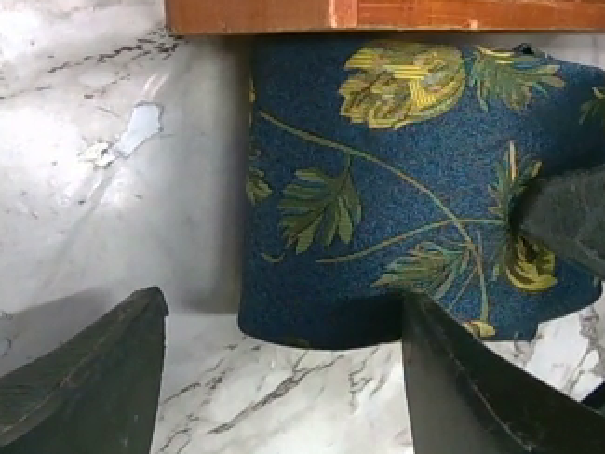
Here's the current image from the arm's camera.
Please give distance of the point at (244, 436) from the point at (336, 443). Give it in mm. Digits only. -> 38
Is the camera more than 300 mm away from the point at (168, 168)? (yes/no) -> No
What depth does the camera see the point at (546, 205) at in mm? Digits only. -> 147
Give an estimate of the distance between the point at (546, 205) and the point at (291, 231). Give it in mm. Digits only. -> 52
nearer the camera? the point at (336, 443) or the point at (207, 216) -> point at (207, 216)
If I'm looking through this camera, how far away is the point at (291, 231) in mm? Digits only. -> 146
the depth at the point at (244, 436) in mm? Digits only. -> 191
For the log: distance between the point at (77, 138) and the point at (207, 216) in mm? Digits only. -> 37
